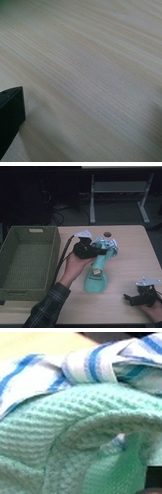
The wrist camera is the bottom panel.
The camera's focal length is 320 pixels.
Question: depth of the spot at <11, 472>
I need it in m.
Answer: Depth: 0.107 metres.

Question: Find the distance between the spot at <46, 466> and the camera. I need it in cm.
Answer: Looks like 10.5 centimetres.

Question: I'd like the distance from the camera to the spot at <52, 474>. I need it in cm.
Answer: Around 10.5 centimetres.

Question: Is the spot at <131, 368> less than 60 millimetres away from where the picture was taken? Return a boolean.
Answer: False

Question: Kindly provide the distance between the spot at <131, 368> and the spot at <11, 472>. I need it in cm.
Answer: 4.9 centimetres or so.

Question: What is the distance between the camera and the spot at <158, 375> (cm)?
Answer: I'd say 9.7 centimetres.

